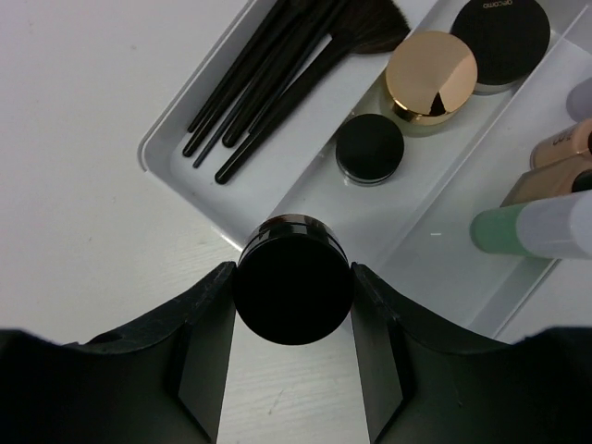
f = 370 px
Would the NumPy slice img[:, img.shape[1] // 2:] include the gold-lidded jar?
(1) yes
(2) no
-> (1)
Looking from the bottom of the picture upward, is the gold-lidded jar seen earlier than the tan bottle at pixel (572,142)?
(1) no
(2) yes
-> (1)
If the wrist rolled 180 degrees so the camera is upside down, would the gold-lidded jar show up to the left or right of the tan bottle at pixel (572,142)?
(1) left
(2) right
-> (2)
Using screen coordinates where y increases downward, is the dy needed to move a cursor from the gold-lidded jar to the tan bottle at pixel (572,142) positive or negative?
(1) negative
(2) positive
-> (2)
